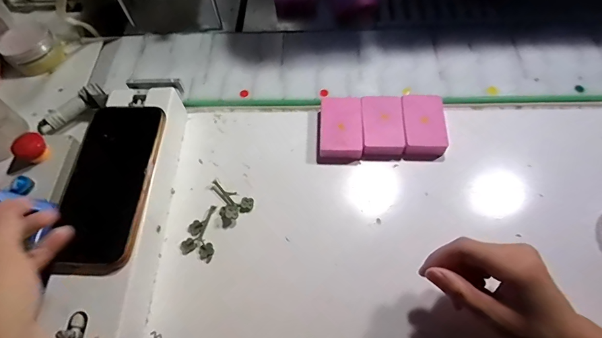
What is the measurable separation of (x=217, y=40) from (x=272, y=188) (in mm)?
227

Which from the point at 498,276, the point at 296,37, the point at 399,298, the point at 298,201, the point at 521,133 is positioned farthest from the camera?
the point at 296,37

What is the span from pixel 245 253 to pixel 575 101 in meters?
0.38

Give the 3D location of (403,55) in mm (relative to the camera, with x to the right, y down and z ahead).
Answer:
(122, -135, 437)

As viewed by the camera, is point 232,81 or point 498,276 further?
point 232,81

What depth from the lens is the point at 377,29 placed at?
1.585ft

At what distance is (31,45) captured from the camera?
0.48m

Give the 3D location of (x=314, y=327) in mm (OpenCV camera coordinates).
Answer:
(12, 138, 320)

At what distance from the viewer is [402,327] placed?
0.31 m

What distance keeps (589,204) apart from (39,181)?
624 mm

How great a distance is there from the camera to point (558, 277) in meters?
0.50

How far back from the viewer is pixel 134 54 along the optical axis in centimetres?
48.1

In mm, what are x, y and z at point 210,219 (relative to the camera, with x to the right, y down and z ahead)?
(-90, 51, 369)

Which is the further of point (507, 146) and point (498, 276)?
point (507, 146)

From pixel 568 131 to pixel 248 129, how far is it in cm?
35.6

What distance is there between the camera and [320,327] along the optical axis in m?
0.32

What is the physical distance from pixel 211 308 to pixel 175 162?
163 mm

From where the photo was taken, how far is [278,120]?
0.43 m

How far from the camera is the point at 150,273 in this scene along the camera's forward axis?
348mm

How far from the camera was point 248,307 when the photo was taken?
333mm

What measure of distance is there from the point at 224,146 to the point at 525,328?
0.32 m

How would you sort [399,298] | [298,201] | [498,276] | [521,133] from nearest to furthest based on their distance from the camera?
[498,276], [399,298], [298,201], [521,133]

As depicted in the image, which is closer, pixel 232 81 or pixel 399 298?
pixel 399 298
